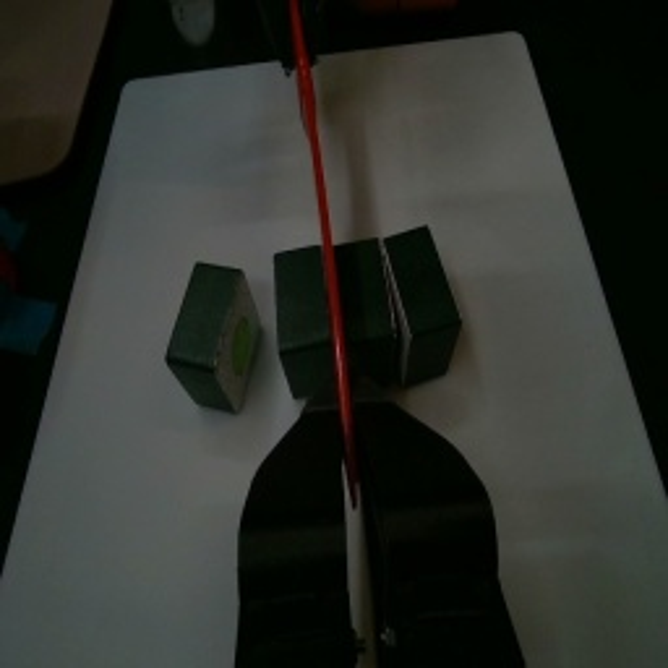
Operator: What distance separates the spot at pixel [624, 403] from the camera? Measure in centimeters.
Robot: Approximately 16.7 centimeters.
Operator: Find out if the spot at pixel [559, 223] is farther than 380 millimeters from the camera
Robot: no
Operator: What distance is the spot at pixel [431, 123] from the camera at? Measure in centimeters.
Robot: It's 22.2 centimeters away.
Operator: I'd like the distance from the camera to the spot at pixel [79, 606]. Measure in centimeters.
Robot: It's 15.9 centimeters away.
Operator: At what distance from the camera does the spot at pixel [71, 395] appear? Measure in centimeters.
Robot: Roughly 18.8 centimeters from the viewpoint.
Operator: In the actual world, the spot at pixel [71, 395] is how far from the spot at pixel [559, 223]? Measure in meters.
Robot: Close to 0.239 meters.
